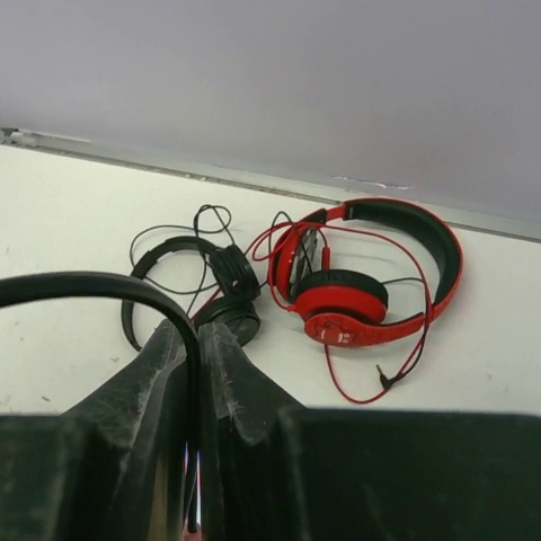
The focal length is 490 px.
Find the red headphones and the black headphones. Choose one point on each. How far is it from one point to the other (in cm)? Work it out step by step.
Red headphones: pixel (337, 298), depth ≈ 45.6 cm
Black headphones: pixel (228, 310), depth ≈ 50.0 cm
Offset across the image ≈ 10.1 cm
Depth offset = 50.0 - 45.6 = 4.4 cm
Straight-line distance = √(offset across the image² + depth offset²) = √(10.1² + 4.4²) = 11.0 cm
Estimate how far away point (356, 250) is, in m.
0.57
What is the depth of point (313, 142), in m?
0.59
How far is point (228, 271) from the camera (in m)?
0.53
